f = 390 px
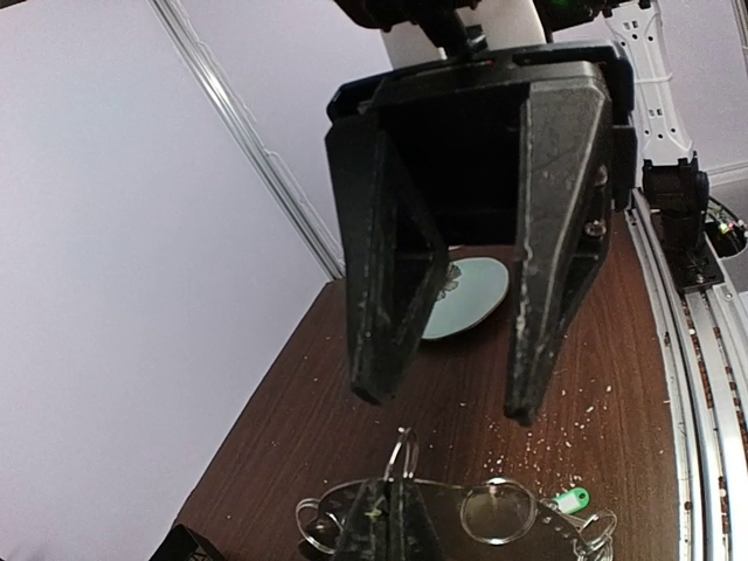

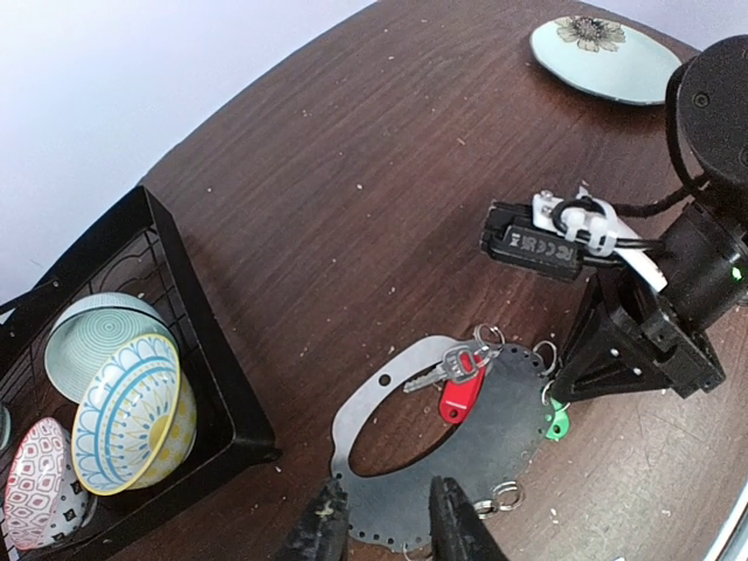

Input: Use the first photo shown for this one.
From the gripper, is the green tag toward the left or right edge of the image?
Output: right
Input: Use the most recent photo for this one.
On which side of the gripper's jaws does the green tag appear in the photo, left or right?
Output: right
